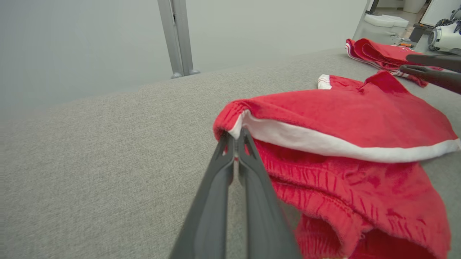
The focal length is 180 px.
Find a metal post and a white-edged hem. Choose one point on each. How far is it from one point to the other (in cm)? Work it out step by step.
Metal post: pixel (181, 35), depth ~ 58.2 cm
White-edged hem: pixel (235, 134), depth ~ 9.1 cm
Gap across the image ~ 34.2 cm
Depth gap = 58.2 - 9.1 = 49.1 cm
Total distance = sqrt(gap across the image**2 + depth gap**2) = sqrt(34.2**2 + 49.1**2) = 59.8 cm
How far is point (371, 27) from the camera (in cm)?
263.4
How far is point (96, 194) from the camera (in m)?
0.157
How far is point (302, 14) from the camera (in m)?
0.747
